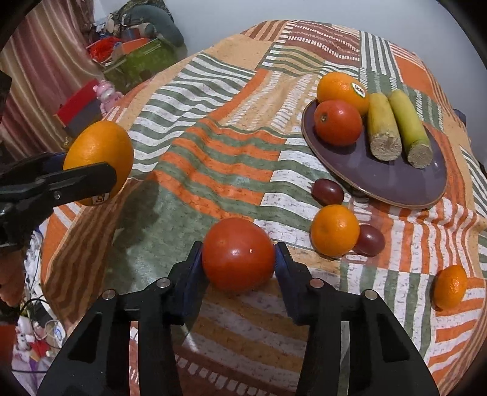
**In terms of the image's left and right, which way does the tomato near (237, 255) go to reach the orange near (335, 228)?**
Right.

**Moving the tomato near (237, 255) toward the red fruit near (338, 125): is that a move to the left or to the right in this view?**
Right.

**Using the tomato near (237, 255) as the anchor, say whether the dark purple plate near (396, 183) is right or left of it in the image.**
Right.

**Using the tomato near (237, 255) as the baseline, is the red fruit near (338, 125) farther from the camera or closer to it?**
Farther.

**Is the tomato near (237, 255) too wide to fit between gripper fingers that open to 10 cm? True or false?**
False.

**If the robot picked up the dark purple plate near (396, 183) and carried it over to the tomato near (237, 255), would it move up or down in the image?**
Down.

